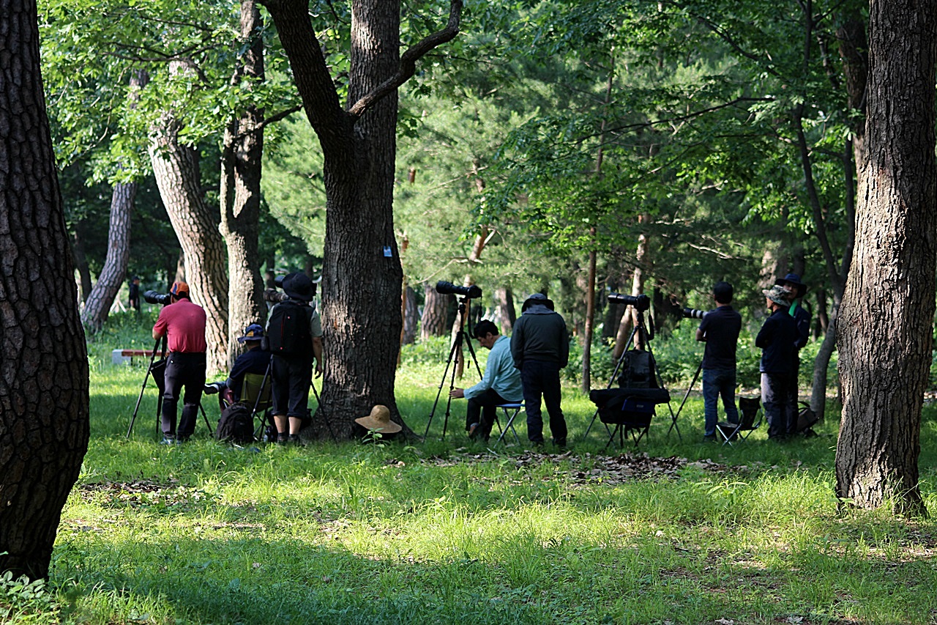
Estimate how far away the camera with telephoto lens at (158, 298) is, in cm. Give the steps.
Edge pixels: (143, 295), (171, 300)
Actual size ≈ 31.7 cm
Size in the image = √((171 - 143)² + (300 - 295)²) = 28 px
Focal length ≈ 1860 px
Distance from the camera = focal length × actual size / size in the image = 1860 × 31.7 / 28 = 2105.8 cm
